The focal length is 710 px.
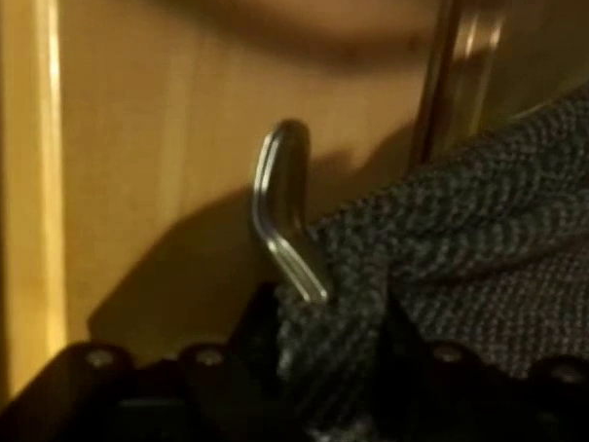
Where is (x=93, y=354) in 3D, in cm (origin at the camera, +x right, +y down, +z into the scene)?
(-3.5, 2.4, 12.2)

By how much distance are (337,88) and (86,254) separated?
0.078 meters

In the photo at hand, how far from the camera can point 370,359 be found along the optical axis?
5.92 inches

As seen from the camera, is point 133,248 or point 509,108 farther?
point 509,108

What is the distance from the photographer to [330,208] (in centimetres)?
18.8

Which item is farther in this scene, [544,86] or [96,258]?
[544,86]

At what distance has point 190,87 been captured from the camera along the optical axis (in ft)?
0.445

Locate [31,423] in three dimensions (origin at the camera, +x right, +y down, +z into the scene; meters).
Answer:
(-0.039, 0.030, 0.099)

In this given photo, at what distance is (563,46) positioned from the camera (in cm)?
27.9

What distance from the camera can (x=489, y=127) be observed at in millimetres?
257

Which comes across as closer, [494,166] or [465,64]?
[494,166]

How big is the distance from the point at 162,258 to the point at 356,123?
70 mm

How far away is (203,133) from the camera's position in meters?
0.142

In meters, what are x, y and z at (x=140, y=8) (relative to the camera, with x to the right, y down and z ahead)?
(-0.026, -0.036, 0.121)

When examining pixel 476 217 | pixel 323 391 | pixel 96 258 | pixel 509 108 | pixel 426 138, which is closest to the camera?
pixel 96 258

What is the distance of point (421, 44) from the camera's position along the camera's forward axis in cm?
20.2

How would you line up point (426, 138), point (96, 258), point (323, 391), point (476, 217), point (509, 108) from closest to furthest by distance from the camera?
point (96, 258), point (323, 391), point (476, 217), point (426, 138), point (509, 108)

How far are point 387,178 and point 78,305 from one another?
107mm

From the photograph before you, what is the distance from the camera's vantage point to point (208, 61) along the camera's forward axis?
13.8cm

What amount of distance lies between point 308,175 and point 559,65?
0.149 m

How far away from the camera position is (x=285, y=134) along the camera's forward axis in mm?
162

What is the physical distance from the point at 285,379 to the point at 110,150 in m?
0.050

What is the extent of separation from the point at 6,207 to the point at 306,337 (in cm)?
6.7
